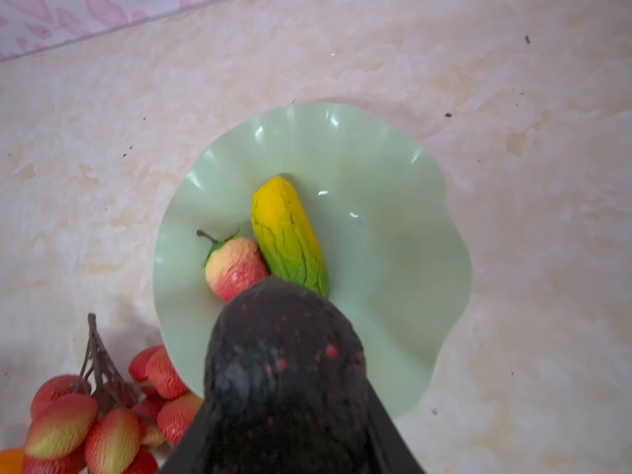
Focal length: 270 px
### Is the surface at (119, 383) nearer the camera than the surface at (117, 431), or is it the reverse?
surface at (117, 431)

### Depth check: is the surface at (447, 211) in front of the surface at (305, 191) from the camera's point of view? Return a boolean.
true

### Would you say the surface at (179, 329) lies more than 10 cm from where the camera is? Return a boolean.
true

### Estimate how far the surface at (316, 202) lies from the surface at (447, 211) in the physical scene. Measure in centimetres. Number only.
11.2

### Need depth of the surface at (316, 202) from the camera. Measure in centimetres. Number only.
25.2

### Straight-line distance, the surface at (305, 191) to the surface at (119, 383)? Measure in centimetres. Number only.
23.0

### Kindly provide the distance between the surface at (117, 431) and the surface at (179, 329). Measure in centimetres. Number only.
7.5

